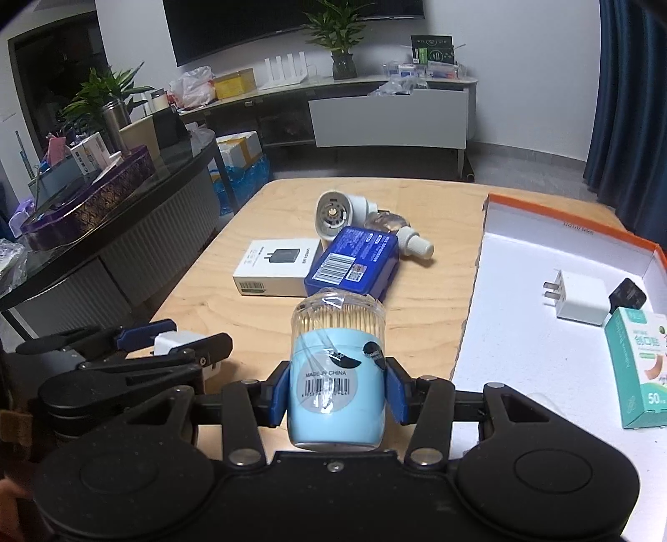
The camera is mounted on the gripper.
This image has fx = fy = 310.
Q1. Say which is more distant from the camera: the point at x=207, y=276 or the point at x=127, y=166.
A1. point at x=127, y=166

Q2. Say which is more distant from the camera: the point at x=483, y=214 or the point at x=441, y=144.
A2. point at x=441, y=144

Q3. Say which is more distant from the camera: the point at x=410, y=324 or the point at x=96, y=188.
A3. point at x=96, y=188

Q4. how far away is the point at x=96, y=188 from the point at x=441, y=144
Report lengths in centimeters.
A4. 107.0

Q5. What's the distance from my viewpoint to the point at x=244, y=94? Report lengths in centimeters.
A5. 122.5

Q6. Now find how far the point at x=207, y=276 is from the point at x=244, y=94. Report lengths in centimeters.
A6. 134.1

Q7. Work out how far the point at x=127, y=166 is from the point at x=483, y=214. Report lengths in centimeters.
A7. 53.6

